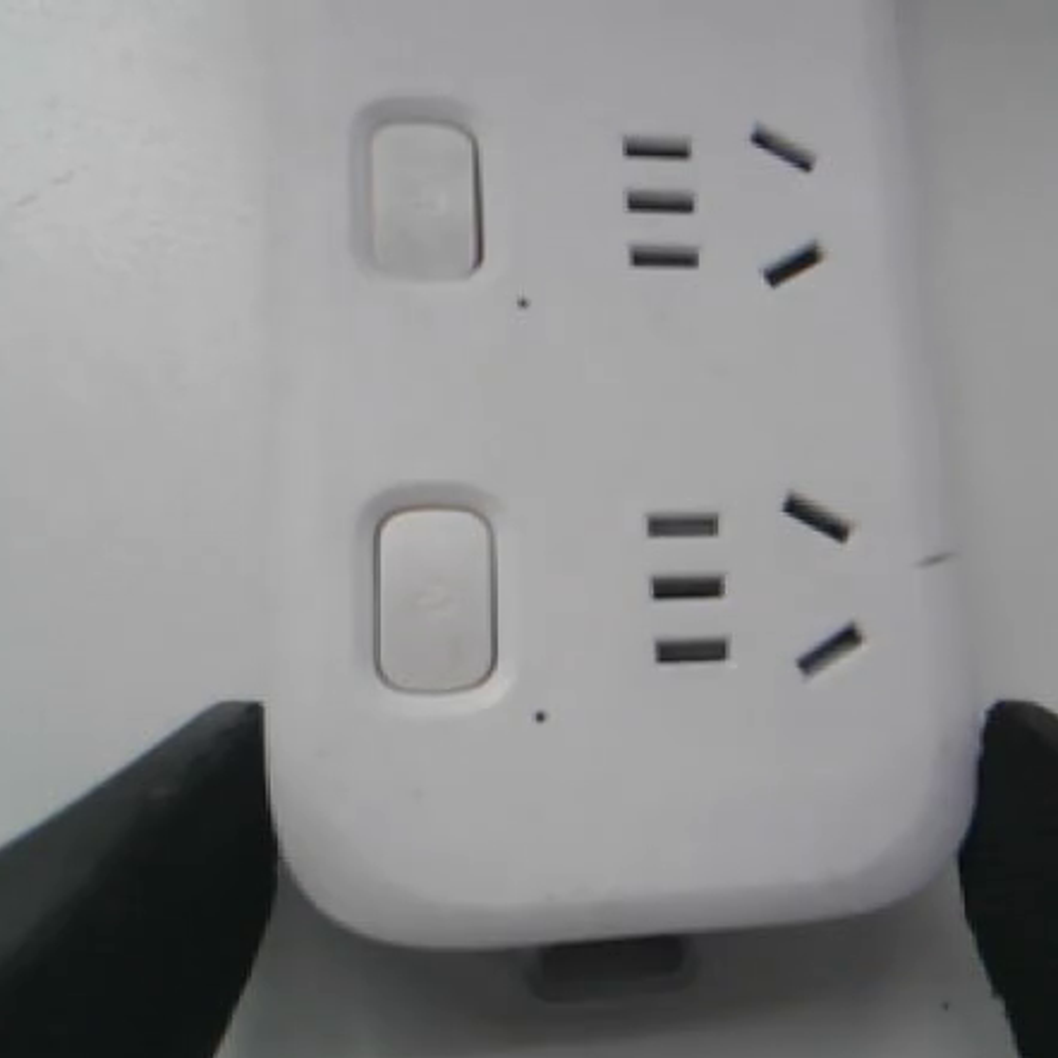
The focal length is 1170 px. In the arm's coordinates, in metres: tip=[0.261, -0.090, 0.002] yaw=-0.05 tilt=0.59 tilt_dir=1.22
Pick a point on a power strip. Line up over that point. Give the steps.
Power strip: at (623, 793)
Where the gripper would land: (634, 835)
Error right in the image ~ -0.003 m
Error up in the image ~ 0.005 m
Image right, in the arm's axes = (cos(yaw), sin(yaw)) = (cos(-0.05), sin(-0.05)) = (0.999, -0.050)
Image up, in the arm's axes = (-sin(yaw), cos(yaw)) = (0.050, 0.999)
Move = error right * image right + error up * image up = -0.003 * (0.999, -0.050) + 0.005 * (0.050, 0.999) = (-0.003, 0.005) m
Target = tip + move = (0.261, -0.090) + (-0.003, 0.005) = (0.258, -0.085) m
Length of the move = sqrt((-0.003)**2 + 0.005**2) = 0.006 m
Lined up already (within 0.02 m)? 0.006 < 0.02, so yes
